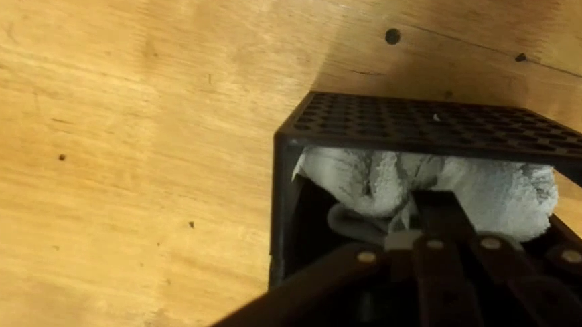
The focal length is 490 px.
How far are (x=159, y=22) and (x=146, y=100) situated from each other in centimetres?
4.9

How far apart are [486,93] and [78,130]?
0.259 m

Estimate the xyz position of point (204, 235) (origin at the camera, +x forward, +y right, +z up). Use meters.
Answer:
(0.341, -0.057, -0.049)

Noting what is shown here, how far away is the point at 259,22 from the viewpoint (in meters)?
0.297

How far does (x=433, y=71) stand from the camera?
29.1 cm

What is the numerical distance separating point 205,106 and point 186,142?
28mm

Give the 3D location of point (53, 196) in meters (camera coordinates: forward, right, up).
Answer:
(0.347, -0.157, -0.022)

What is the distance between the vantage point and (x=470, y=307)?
0.092 metres

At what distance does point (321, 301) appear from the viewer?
0.103m

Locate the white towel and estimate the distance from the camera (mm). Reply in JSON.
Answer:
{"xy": [504, 196], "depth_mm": 188}

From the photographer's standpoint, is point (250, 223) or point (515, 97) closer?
point (515, 97)

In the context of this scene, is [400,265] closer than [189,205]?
Yes

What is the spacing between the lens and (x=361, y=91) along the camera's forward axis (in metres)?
0.300

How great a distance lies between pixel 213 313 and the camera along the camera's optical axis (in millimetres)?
357

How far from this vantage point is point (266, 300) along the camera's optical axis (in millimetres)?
105

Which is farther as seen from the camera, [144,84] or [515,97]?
[144,84]

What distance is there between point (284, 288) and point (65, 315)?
31.7 centimetres

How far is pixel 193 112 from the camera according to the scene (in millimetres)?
319

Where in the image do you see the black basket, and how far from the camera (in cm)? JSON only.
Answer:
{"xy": [457, 152], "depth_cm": 17.2}
